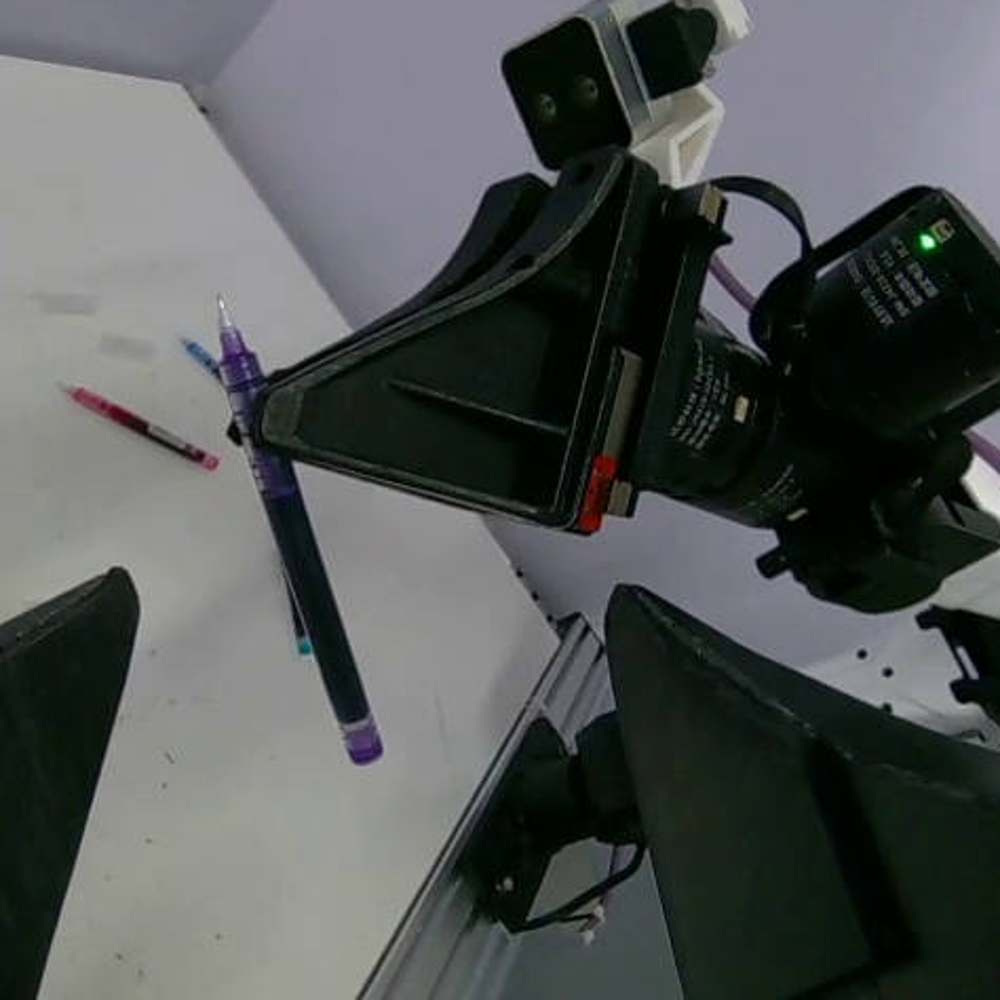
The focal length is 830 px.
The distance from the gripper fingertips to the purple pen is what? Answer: ~6.6 centimetres
